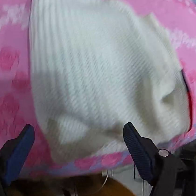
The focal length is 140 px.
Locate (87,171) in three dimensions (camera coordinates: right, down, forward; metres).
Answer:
(-0.011, 0.103, 0.182)

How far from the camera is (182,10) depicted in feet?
1.411

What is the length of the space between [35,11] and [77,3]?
0.283 feet

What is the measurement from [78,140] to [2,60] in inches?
6.02

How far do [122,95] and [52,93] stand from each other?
98 millimetres

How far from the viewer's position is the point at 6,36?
17.2 centimetres

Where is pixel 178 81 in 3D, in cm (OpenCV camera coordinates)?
(15.5, -2.7, 24.0)

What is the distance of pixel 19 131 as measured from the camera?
0.158 meters

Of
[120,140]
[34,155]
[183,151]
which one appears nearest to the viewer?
[34,155]

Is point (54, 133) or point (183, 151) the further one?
point (183, 151)

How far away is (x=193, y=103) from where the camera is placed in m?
0.296

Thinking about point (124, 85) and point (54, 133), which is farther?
point (124, 85)

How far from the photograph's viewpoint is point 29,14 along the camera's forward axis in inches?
7.60

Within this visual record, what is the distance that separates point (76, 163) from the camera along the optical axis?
6.96 inches

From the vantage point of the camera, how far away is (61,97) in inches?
6.96

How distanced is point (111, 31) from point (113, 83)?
0.097m

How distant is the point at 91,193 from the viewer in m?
0.421
